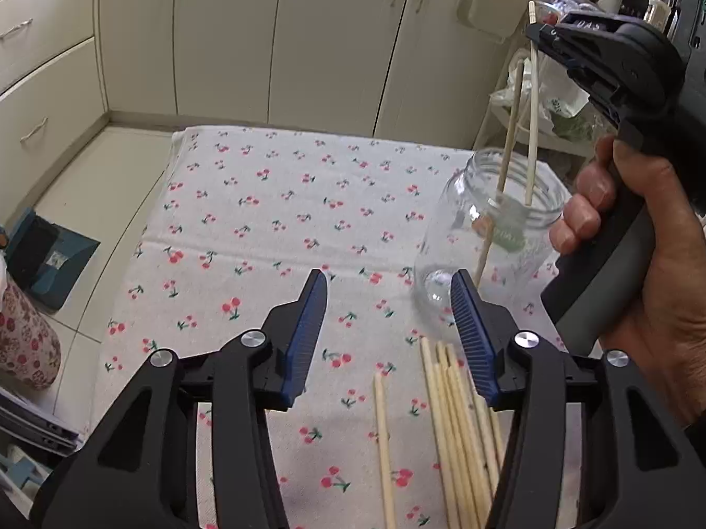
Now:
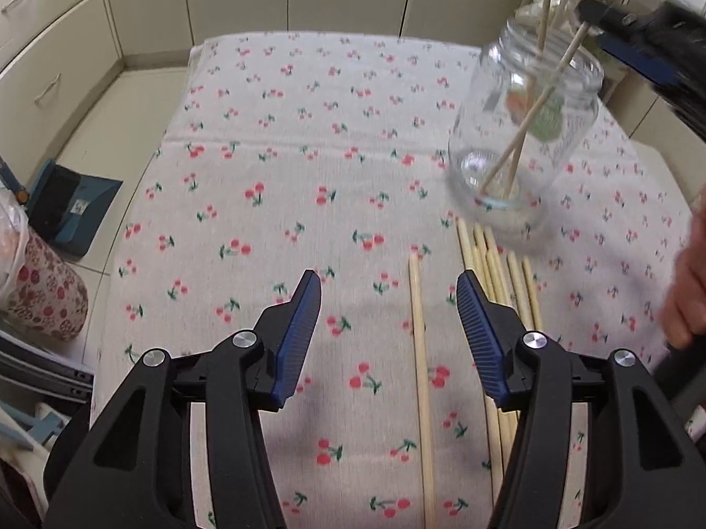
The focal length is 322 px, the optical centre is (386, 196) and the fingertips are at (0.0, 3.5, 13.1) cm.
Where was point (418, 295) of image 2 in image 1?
[383, 409]
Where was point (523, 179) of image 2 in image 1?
[486, 291]
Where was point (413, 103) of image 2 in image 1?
[383, 215]
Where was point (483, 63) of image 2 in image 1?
[449, 190]
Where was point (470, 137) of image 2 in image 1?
[436, 253]
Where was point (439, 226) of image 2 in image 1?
[403, 344]
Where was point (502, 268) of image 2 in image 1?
[462, 382]
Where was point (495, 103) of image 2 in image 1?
[461, 222]
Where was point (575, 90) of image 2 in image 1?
[537, 214]
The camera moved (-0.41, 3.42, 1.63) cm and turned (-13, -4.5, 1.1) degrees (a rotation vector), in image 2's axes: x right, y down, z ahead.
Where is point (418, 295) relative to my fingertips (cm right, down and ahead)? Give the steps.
Match in image 1: (383, 409)
Lens distortion: too large to triangulate
Estimated depth: about 17.4 cm
Right of the camera: about 1.8 cm
Down from the camera: about 5.6 cm
From the fingertips = (right, down, depth) - fingertips = (1.8, 5.6, 17.4) - (0.0, 3.5, 13.1) = (1.8, 2.1, 4.3) cm
Between the fingers? no
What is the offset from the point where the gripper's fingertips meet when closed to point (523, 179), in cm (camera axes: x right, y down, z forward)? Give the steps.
Match in image 1: (486, 291)
Lens distortion: too large to triangulate
Estimated depth: about 21.0 cm
Right of the camera: about 9.6 cm
Down from the camera: about -1.2 cm
From the fingertips = (right, down, depth) - fingertips = (9.6, -1.2, 21.0) - (0.0, 3.5, 13.1) = (9.6, -4.7, 7.9) cm
Between the fingers? no
